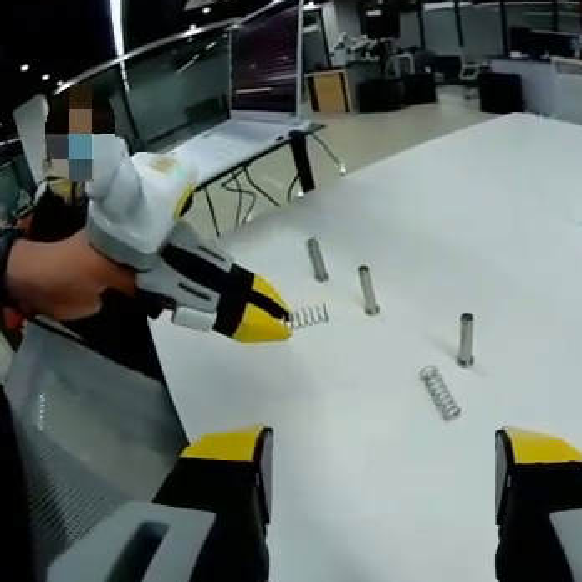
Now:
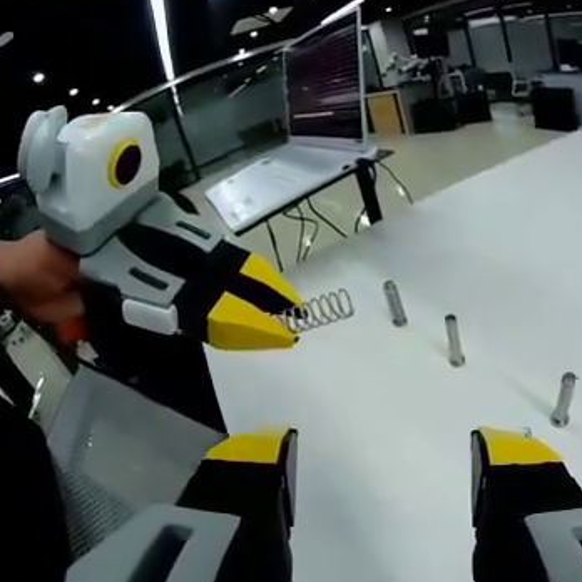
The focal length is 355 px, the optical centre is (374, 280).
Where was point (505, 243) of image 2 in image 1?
[429, 211]
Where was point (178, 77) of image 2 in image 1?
[127, 53]
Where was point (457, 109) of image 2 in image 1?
[403, 90]
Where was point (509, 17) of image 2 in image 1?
[464, 2]
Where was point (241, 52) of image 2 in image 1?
[192, 28]
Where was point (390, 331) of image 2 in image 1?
[313, 287]
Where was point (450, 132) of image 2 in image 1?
[395, 112]
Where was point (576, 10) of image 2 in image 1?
[533, 0]
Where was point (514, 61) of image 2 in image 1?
[465, 45]
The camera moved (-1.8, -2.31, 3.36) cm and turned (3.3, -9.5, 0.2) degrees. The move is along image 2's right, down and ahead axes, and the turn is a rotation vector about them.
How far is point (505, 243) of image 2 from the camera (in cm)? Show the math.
In image 1: (429, 211)
Lens distortion: too large to triangulate
Depth by eye ≈ 50.1 cm
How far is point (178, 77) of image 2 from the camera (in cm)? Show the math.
In image 1: (127, 53)
Lens distortion: too large to triangulate
Depth by eye ≈ 441.4 cm
